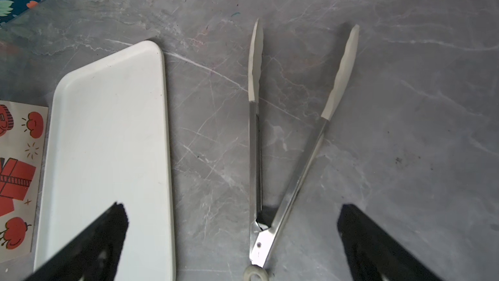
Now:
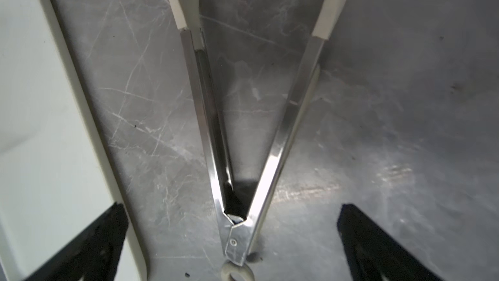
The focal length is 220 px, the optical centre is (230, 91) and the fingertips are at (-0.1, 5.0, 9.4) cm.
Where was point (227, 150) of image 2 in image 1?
[261, 181]
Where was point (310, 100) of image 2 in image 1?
[317, 155]
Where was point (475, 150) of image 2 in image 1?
[412, 200]
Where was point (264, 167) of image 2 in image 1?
[284, 197]
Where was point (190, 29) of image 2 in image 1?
[255, 102]
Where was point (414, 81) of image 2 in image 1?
[376, 153]
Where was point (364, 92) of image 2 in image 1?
[348, 155]
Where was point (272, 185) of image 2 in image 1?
[290, 206]
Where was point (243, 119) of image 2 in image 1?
[274, 162]
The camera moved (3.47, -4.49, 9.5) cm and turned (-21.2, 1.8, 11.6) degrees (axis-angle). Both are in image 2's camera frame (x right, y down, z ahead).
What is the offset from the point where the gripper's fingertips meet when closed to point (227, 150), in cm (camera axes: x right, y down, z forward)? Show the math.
Same point in image 1: (261, 181)
Lens distortion: small, but non-square pixels can throw off triangulation
Depth by eye: about 15.0 cm
Right of the camera: about -0.2 cm
Down from the camera: about 3.7 cm
Offset = (right, down, depth) - fingertips = (-0.2, 3.7, 15.0) - (-0.1, 5.0, 9.4) = (-0.1, -1.3, 5.6) cm
If I closed now, would that point be between the fingertips? no
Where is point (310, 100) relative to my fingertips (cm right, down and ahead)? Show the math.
Same point in image 1: (317, 155)
Lens distortion: small, but non-square pixels can throw off triangulation
Depth by eye: about 12.7 cm
Right of the camera = (x - centre x) * depth / focal length = (310 - 230) * 12.7 / 220 = 4.6 cm
Down from the camera = (y - centre y) * depth / focal length = (100 - 91) * 12.7 / 220 = 0.5 cm
Offset = (right, down, depth) - fingertips = (4.6, 0.5, 12.7) - (-0.1, 5.0, 9.4) = (4.7, -4.5, 3.3) cm
If I closed now, would that point be between the fingertips? no
